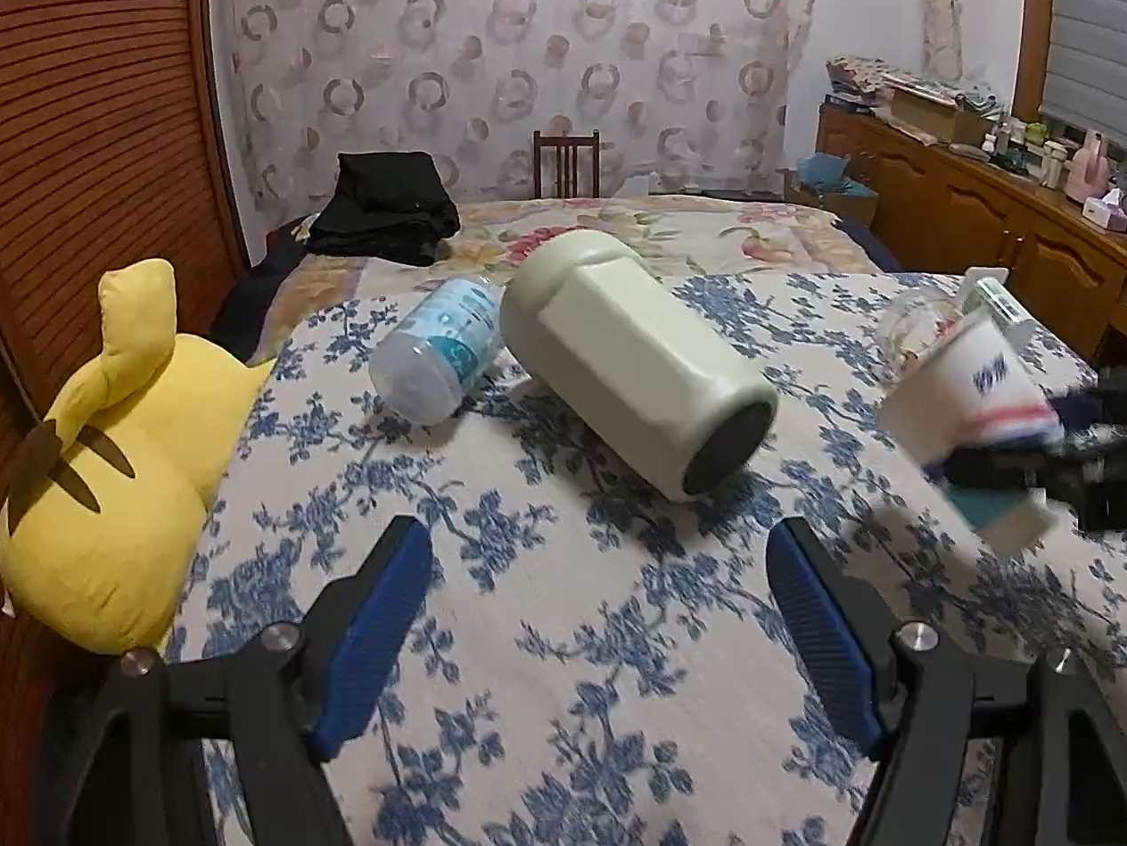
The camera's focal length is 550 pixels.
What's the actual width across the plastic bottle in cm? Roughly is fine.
~5 cm

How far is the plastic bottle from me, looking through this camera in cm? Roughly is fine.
~27 cm

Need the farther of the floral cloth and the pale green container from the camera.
the pale green container

